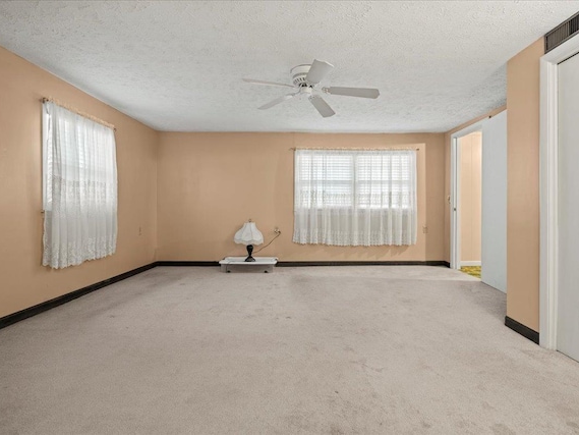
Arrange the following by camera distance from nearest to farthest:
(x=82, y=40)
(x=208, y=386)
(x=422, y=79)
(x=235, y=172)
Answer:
1. (x=208, y=386)
2. (x=82, y=40)
3. (x=422, y=79)
4. (x=235, y=172)

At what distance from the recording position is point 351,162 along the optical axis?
5787mm

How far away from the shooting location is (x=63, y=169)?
348 cm

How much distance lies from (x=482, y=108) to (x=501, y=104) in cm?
22

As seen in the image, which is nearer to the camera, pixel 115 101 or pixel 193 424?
pixel 193 424

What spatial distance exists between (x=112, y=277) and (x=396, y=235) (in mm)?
4426

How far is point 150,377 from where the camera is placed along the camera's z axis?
1.94 metres

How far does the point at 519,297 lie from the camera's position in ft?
8.63

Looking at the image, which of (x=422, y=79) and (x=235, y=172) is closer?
(x=422, y=79)

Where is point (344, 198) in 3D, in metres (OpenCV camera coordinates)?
(0.96, -0.34, 5.77)

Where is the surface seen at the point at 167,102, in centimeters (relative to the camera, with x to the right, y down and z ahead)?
(-153, -145, 423)

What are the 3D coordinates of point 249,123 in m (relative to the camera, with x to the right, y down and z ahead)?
(-0.62, -1.47, 5.23)

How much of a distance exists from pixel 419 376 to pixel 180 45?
9.69ft

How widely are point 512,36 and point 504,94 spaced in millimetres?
1544

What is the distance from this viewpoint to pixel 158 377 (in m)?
1.94

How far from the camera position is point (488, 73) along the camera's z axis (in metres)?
3.20

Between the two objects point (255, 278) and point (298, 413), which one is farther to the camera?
point (255, 278)

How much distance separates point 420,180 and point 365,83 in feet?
9.58

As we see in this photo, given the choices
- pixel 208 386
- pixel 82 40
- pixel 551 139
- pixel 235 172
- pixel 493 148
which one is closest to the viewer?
pixel 208 386

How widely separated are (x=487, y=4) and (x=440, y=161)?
13.1 ft

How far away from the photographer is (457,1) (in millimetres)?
2077

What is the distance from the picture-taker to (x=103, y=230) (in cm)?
420

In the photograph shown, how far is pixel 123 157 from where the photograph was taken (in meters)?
4.86
